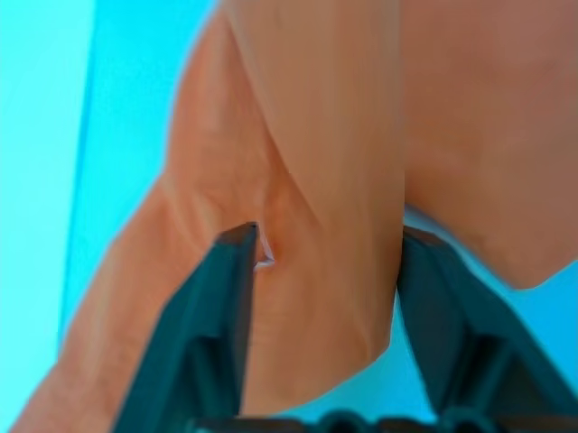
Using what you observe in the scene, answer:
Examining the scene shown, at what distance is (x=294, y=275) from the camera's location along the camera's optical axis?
12.6 cm

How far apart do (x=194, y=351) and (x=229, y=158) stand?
92 millimetres

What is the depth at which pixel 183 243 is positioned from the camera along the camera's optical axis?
0.501 feet

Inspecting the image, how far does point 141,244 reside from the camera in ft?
0.512

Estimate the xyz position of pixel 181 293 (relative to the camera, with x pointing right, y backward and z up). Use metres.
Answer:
(-0.021, -0.070, -0.016)

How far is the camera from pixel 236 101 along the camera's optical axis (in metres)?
0.139

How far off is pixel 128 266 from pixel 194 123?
0.069m

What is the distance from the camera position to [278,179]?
0.136 m

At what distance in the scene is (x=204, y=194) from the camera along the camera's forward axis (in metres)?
0.146

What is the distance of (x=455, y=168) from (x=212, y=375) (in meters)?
0.142

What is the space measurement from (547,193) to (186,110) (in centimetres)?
16.9

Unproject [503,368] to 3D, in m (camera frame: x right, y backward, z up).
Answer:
(0.039, -0.064, -0.029)

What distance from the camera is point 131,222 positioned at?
6.23 inches

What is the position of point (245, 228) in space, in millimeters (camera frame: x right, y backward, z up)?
(-11, -94, -4)

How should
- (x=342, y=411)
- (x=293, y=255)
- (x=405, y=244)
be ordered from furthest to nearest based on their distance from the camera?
(x=293, y=255) > (x=405, y=244) > (x=342, y=411)

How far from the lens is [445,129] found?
168mm

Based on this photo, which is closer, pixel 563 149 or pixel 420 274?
pixel 420 274

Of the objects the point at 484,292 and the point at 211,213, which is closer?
the point at 484,292

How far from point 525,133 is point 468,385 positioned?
146mm

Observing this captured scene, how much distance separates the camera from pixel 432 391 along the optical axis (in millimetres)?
76

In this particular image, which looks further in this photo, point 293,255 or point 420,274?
point 293,255

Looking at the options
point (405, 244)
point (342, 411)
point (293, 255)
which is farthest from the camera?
point (293, 255)

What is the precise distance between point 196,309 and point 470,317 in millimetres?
51
